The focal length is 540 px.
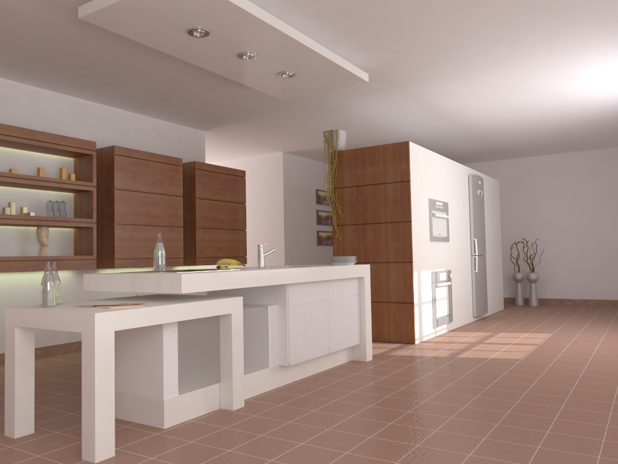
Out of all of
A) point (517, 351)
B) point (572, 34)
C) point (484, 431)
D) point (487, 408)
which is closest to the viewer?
point (484, 431)

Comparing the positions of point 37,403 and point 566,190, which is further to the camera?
point 566,190

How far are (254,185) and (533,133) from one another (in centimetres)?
416

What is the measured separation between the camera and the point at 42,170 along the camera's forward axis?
183 inches

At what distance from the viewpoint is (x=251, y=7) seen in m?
3.27

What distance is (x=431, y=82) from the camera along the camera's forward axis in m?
5.07

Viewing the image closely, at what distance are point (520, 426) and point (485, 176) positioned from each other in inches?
218

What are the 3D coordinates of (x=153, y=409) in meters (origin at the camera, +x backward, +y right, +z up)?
(-2.81, -0.82, -0.93)

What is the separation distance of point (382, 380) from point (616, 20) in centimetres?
303

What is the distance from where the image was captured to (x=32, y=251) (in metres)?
4.80

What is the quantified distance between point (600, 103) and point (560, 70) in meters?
1.44

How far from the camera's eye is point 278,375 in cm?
361

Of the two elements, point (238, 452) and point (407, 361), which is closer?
point (238, 452)

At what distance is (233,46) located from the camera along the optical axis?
3.77 m

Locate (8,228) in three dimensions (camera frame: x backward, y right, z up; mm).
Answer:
(-4633, -2599, 34)

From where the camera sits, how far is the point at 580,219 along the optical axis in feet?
28.5

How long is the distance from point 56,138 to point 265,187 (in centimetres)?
401

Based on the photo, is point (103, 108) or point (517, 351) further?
point (103, 108)

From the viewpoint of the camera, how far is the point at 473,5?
351cm

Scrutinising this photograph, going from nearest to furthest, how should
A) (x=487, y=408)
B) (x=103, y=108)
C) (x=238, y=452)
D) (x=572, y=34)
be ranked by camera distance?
1. (x=238, y=452)
2. (x=487, y=408)
3. (x=572, y=34)
4. (x=103, y=108)

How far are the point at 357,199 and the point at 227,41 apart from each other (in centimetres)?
240

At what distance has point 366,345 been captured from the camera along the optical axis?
4423 mm

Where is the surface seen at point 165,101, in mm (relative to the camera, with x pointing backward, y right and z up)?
(-5514, -1477, 1340)
